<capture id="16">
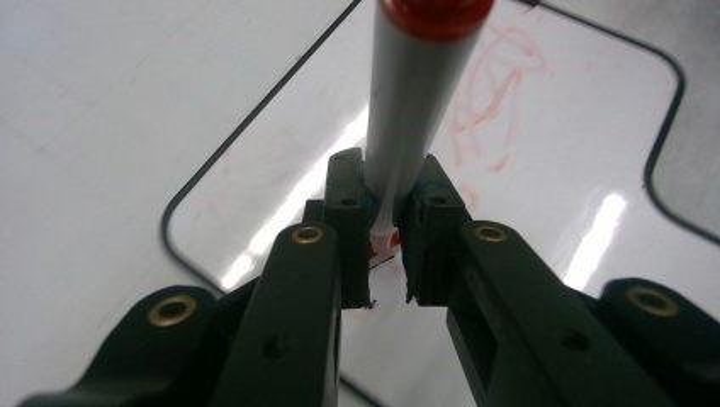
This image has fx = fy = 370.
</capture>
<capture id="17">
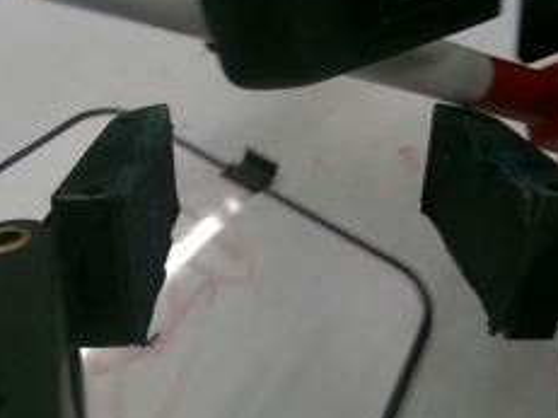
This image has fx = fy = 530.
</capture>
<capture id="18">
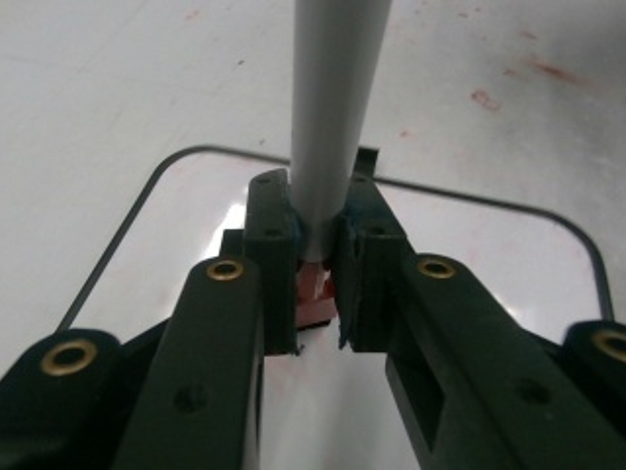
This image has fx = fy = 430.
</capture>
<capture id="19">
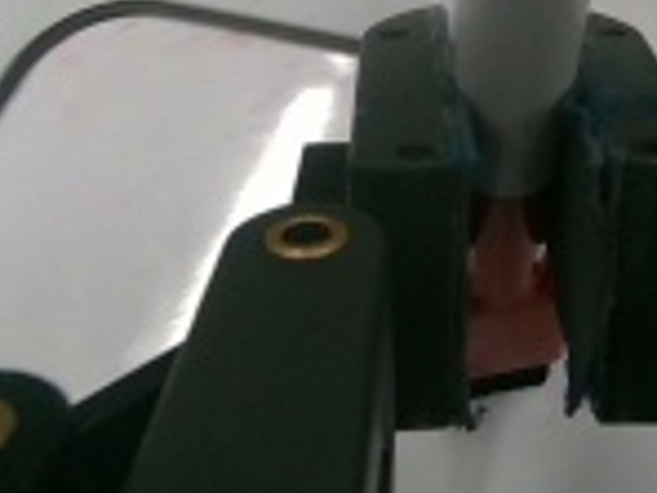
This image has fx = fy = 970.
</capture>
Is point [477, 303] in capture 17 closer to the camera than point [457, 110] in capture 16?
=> No
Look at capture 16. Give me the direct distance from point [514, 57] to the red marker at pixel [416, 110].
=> 0.148 m
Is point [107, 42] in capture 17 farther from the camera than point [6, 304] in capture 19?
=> Yes
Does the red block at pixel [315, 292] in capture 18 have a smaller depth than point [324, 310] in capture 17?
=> Yes
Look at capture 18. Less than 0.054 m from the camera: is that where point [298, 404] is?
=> No
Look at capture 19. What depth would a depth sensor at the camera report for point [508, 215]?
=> 0.098 m
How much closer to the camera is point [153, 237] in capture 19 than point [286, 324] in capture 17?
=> 0.031 m
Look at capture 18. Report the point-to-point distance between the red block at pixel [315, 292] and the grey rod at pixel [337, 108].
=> 0.048 m
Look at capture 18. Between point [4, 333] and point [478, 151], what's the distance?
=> 0.186 m
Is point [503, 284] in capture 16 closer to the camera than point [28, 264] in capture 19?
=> Yes
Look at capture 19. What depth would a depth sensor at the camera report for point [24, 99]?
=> 0.159 m
